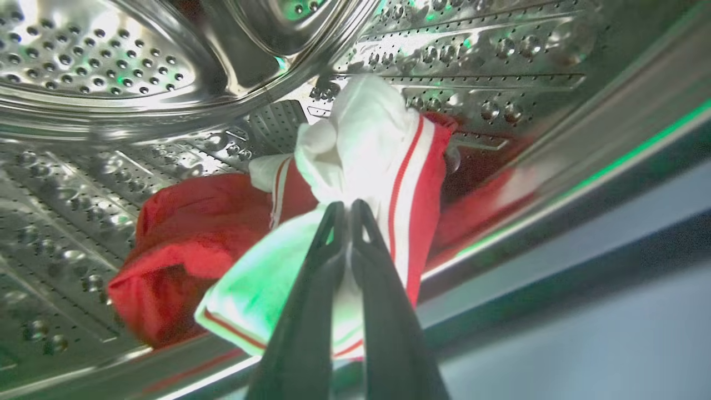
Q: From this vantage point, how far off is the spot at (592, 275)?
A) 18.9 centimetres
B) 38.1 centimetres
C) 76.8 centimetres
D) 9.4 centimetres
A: D) 9.4 centimetres
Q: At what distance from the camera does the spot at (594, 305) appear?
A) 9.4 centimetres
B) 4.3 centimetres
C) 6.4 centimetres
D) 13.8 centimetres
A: A) 9.4 centimetres
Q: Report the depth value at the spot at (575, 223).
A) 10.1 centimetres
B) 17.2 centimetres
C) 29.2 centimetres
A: A) 10.1 centimetres
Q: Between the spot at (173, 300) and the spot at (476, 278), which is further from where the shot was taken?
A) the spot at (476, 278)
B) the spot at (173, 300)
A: B) the spot at (173, 300)
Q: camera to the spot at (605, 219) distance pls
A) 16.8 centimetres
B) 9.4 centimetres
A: B) 9.4 centimetres
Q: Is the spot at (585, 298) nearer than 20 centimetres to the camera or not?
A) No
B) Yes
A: B) Yes
